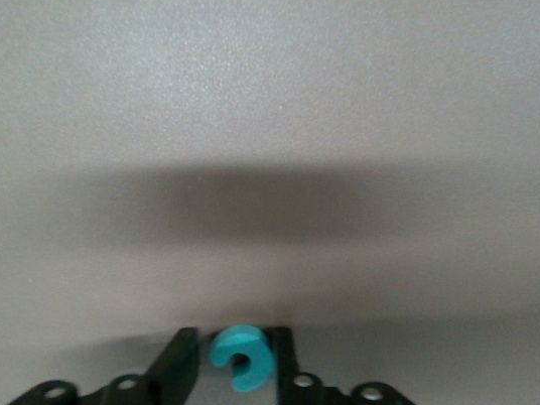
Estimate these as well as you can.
Tell me the distance from the camera to point (366, 264). Give it in millimeters. A rough figure will do. Answer in JSON. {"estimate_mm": 153}
i need the depth for point (165, 90)
Give it in millimeters. A rough figure will do. Answer in JSON. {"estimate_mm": 135}
what is distance between point (299, 249) and point (379, 292)
Give it in millimeters. A rough figure will do. Answer in JSON. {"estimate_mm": 37}
Estimate the true distance between point (165, 90) and point (32, 382). Give it in millimeters. A rough figure will do. Answer in JSON. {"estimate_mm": 127}
